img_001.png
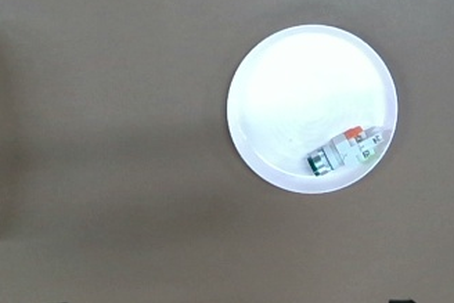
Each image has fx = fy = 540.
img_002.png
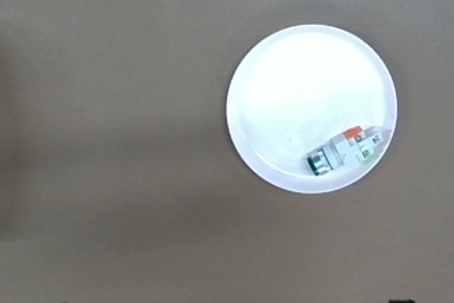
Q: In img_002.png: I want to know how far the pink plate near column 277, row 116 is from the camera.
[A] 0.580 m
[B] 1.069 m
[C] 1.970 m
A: [A]
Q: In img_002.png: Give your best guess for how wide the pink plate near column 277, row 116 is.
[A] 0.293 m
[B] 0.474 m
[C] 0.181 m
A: [C]
